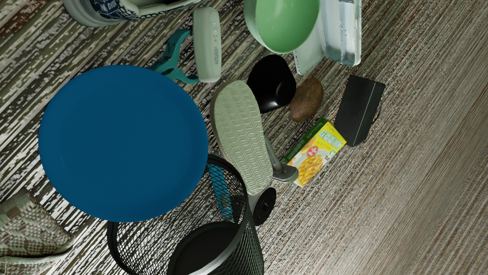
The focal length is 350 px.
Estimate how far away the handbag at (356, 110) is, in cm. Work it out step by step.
Edge pixels: (369, 79), (347, 145)
Actual span across the line of sight ~ 19.4 cm
Span in pixels = sqrt((369 - 347)**2 + (145 - 79)**2) = 70 px
Depth = focal length * actual span / span in pixels = 350 * 19.4 / 70 = 97.0 cm
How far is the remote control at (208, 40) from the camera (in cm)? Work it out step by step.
Edge pixels: (205, 7), (209, 83)
Actual span across the line of sight ~ 11.9 cm
Span in pixels = sqrt((209 - 205)**2 + (83 - 7)**2) = 76 px
Depth = focal length * actual span / span in pixels = 350 * 11.9 / 76 = 54.8 cm
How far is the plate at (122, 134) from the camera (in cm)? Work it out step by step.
Edge pixels: (37, 142), (207, 142)
Actual span across the line of sight ~ 24.0 cm
Span in pixels = 207 - 37 = 170 px
Depth = focal length * actual span / span in pixels = 350 * 24.0 / 170 = 49.4 cm
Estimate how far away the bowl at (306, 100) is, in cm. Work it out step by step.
Edge pixels: (316, 78), (297, 122)
Actual span across the line of sight ~ 11.1 cm
Span in pixels = sqrt((316 - 297)**2 + (122 - 78)**2) = 48 px
Depth = focal length * actual span / span in pixels = 350 * 11.1 / 48 = 80.9 cm
